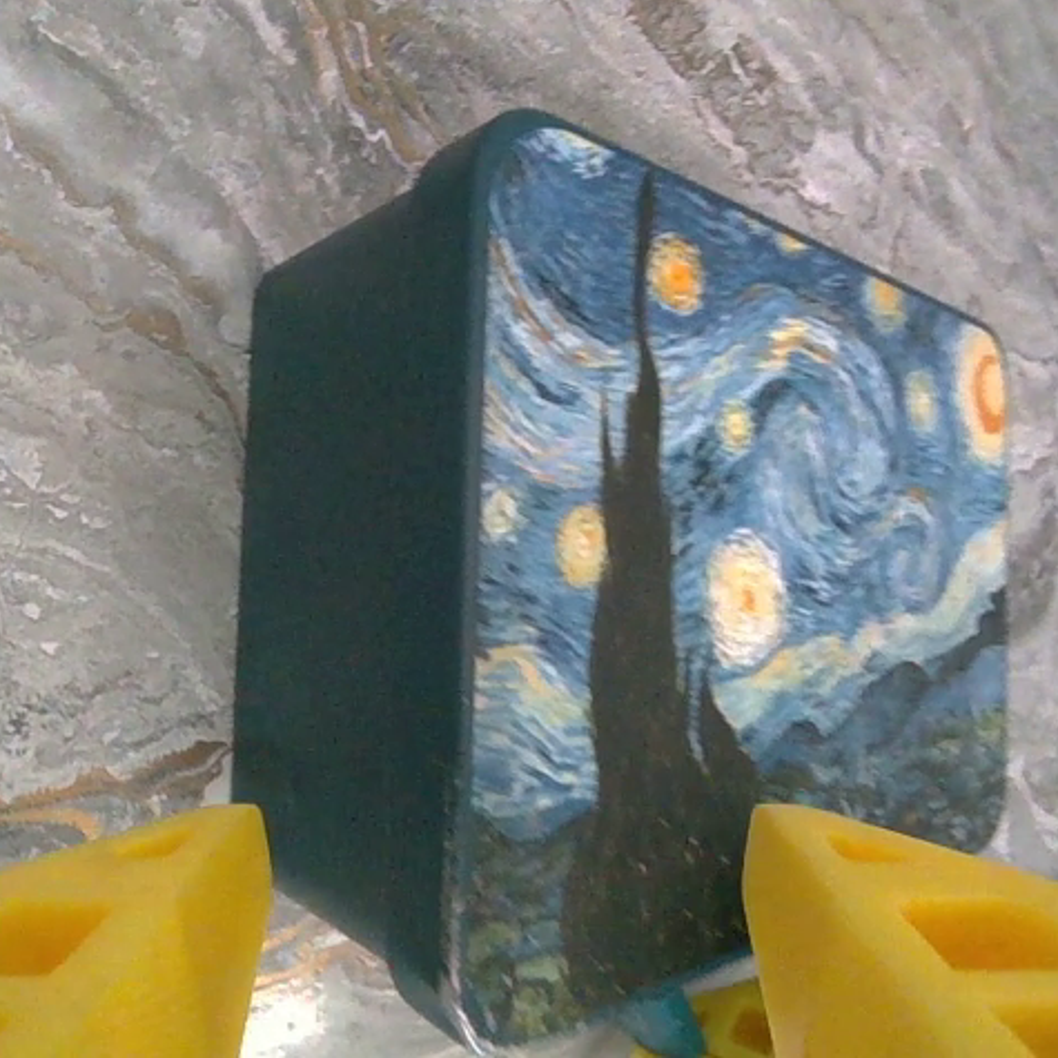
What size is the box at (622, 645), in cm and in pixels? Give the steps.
Real size ≈ 12.6 cm
Endpoints: (614, 1010), (633, 155)
Size in the image = √((633 - 614)² + (1010 - 155)²) = 855 px
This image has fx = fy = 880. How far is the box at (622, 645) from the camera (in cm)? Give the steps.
Depth = focal length · real size / size in the image = 880 · 12.6 / 855 = 13.0 cm
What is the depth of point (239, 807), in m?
0.088
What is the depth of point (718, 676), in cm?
14.2
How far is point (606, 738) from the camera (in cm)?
12.4
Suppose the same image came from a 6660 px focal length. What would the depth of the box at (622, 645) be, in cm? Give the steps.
Depth = focal length · real size / size in the image = 6660 · 12.6 / 855 = 98.1 cm
